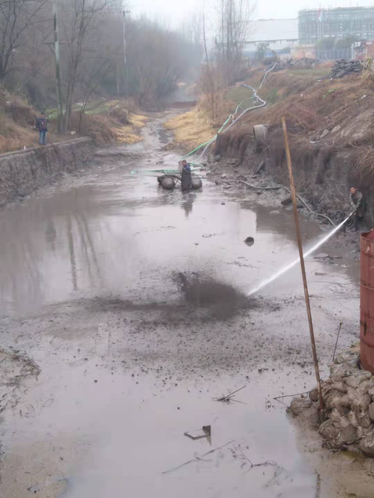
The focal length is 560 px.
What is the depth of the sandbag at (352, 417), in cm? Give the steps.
Edge pixels: (351, 410), (357, 427)
Physical size ≈ 17.3 cm
Apparent size = sqrt((357 - 351)^2 + (427 - 410)^2) = 18 px
Distance = focal length * physical size / apparent size = 560 * 17.3 / 18 = 538.2 cm
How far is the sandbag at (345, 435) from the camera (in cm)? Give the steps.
Edge pixels: (349, 424), (349, 445)
Physical size ≈ 19.2 cm
Apparent size = 445 - 424 = 21 px
Distance = focal length * physical size / apparent size = 560 * 19.2 / 21 = 512.0 cm
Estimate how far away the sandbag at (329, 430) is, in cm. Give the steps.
Edge pixels: (322, 423), (334, 438)
Physical size ≈ 19.1 cm
Apparent size = sqrt((334 - 322)^2 + (438 - 423)^2) = 19 px
Distance = focal length * physical size / apparent size = 560 * 19.1 / 19 = 562.9 cm
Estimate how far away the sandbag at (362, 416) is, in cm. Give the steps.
Edge pixels: (360, 409), (364, 428)
Physical size ≈ 18.1 cm
Apparent size = sqrt((364 - 360)^2 + (428 - 409)^2) = 19 px
Distance = focal length * physical size / apparent size = 560 * 18.1 / 19 = 533.5 cm
